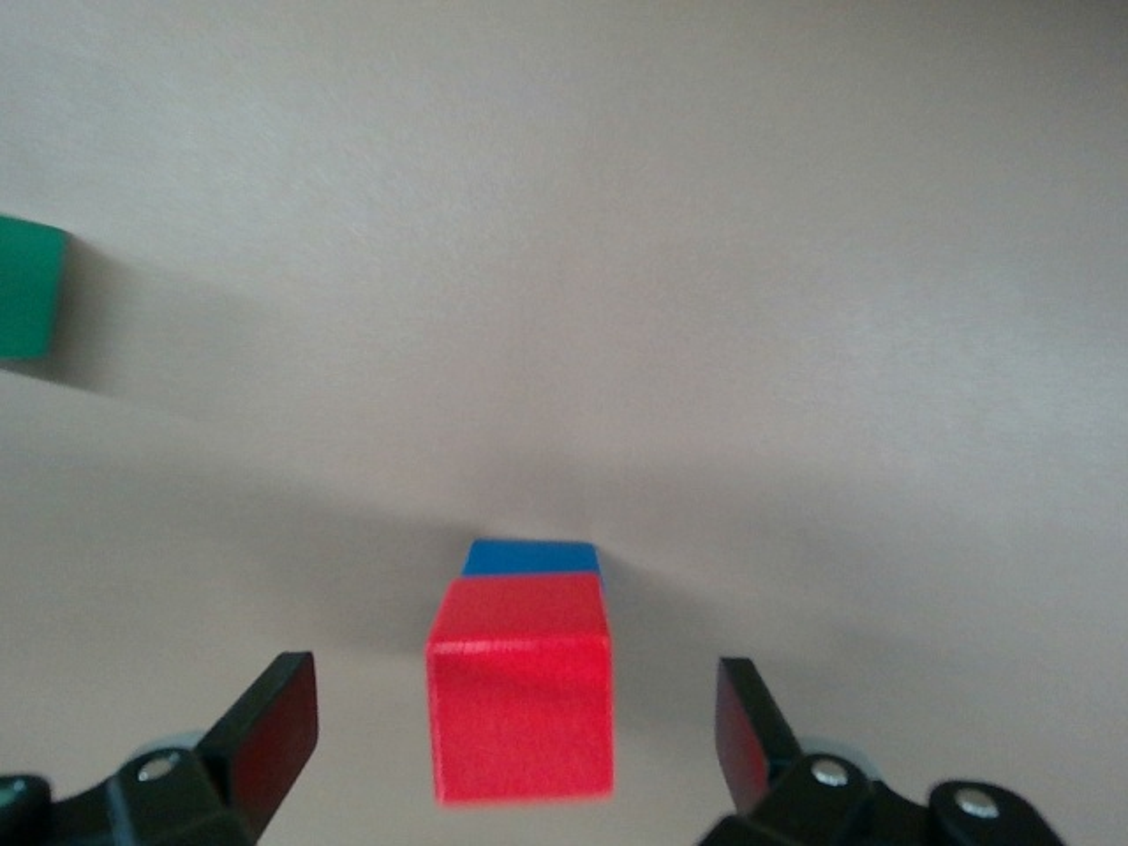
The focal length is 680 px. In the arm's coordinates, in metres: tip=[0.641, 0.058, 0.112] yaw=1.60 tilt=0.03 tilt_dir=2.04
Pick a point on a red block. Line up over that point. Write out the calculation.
Red block: pixel (519, 644)
Going straight down, the gripper lands at: (526, 623)
Gap right in the picture ≈ -0.002 m
Gap up in the picture ≈ -0.003 m
Picture right, in the arm's axes = (cos(yaw), sin(yaw)) = (cos(1.60), sin(1.60)) = (-0.029, 1.000)
Picture up, in the arm's axes = (-sin(yaw), cos(yaw)) = (-1.000, -0.029)
Move = gap right × picture right + gap up × picture up = -0.002 × (-0.029, 1.000) + (-0.003) × (-1.000, -0.029) = (0.003, -0.002) m
Goal = tip + move = (0.641, 0.058) + (0.003, -0.002) = (0.644, 0.056) m
Distance to move = √(0.003² + (-0.002)²) = 0.004 m
Lined up to begin with (within 0.02 m)? 0.004 < 0.02, so yes
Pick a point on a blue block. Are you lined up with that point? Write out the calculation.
Blue block: pixel (490, 556)
Going straight down, the gripper lands at: (526, 623)
Gap right in the picture ≈ -0.015 m
Gap up in the picture ≈ 0.001 m
Picture right, in the arm's axes = (cos(yaw), sin(yaw)) = (cos(1.60), sin(1.60)) = (-0.029, 1.000)
Picture up, in the arm's axes = (-sin(yaw), cos(yaw)) = (-1.000, -0.029)
Move = gap right × picture right + gap up × picture up = -0.015 × (-0.029, 1.000) + 0.001 × (-1.000, -0.029) = (-0.001, -0.015) m
Goal = tip + move = (0.641, 0.058) + (-0.001, -0.015) = (0.640, 0.043) m
Distance to move = √((-0.001)² + (-0.015)²) = 0.015 m
Lined up (within 0.02 m)? 0.015 < 0.02, so yes
